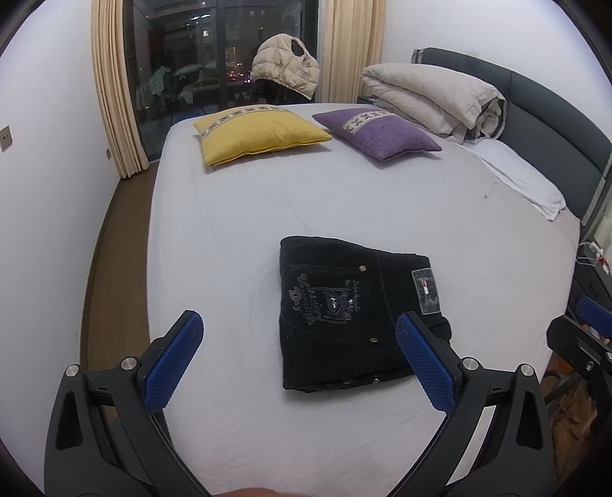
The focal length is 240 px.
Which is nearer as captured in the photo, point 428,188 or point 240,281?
point 240,281

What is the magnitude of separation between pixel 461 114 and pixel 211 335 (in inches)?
65.06

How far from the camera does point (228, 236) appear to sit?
488 millimetres

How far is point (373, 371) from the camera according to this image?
0.915 feet

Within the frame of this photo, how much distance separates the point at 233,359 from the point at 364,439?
8.81 inches

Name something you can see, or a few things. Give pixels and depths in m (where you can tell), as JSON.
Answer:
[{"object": "bed", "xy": [237, 214], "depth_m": 0.537}, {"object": "rolled duvet", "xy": [432, 99], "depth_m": 1.156}, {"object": "headboard", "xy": [543, 115]}, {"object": "folded pants", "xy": [356, 310]}]

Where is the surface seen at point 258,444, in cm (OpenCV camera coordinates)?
(-5.8, 25.7, 23.0)

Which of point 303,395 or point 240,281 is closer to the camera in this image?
point 303,395

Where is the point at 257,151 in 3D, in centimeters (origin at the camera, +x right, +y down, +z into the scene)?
(-15.2, -33.7, 74.8)

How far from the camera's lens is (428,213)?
0.598 meters

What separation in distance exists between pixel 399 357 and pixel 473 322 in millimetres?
215

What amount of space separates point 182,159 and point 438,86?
151.5 cm

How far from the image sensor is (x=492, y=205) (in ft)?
2.316

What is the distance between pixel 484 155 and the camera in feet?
3.549

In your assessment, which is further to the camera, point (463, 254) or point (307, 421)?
point (463, 254)

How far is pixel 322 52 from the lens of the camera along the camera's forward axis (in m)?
1.695

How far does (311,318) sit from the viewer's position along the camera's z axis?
0.319 metres

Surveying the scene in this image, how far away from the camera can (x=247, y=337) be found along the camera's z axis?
1.126ft
